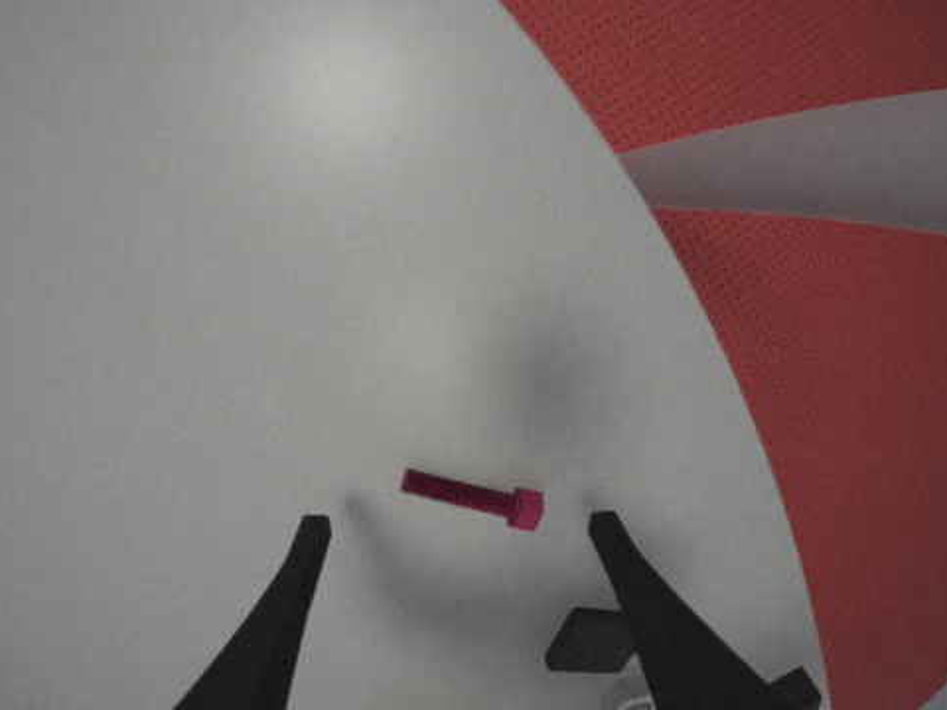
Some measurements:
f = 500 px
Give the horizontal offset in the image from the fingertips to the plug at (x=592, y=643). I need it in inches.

right: 2.6 inches

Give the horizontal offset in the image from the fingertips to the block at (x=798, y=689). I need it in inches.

right: 9.5 inches

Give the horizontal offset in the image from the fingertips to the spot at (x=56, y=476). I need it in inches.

left: 7.6 inches

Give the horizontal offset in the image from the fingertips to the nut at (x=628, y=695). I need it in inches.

right: 3.9 inches

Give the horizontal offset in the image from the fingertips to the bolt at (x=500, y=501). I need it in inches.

right: 0.6 inches

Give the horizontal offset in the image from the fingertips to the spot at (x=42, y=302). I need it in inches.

left: 6.9 inches

